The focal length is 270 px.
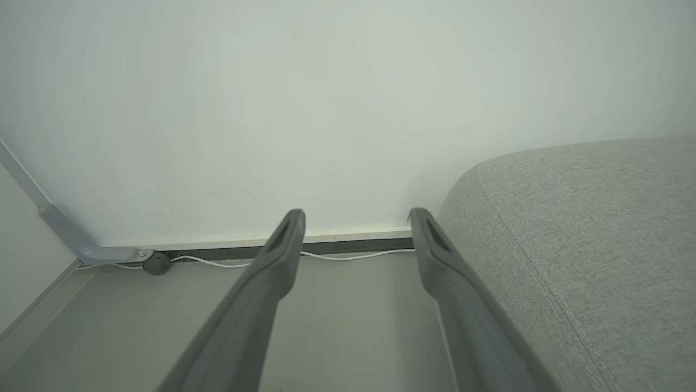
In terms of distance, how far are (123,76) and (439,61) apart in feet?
1.648

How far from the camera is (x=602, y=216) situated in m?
0.203

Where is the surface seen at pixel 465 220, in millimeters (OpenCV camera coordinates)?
(126, 28, 290)

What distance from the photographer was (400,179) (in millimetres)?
526

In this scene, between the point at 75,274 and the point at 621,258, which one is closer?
the point at 621,258

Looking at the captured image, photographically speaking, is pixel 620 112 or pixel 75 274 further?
pixel 75 274

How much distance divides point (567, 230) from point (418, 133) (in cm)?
30.2

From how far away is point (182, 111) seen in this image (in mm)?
456

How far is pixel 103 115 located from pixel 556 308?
2.208ft

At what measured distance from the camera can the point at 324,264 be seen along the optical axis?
60.4 centimetres

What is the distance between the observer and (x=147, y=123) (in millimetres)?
468

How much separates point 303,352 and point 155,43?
21.50 inches

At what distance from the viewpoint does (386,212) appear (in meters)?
0.574

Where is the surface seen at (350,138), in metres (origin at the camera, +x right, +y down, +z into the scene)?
(0.003, -0.100, 0.481)

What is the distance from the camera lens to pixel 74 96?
1.438 ft

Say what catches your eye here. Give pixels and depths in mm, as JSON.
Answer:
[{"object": "wall", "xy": [348, 98], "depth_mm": 439}]

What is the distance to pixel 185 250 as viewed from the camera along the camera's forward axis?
636 mm

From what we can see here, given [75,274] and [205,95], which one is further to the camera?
[75,274]
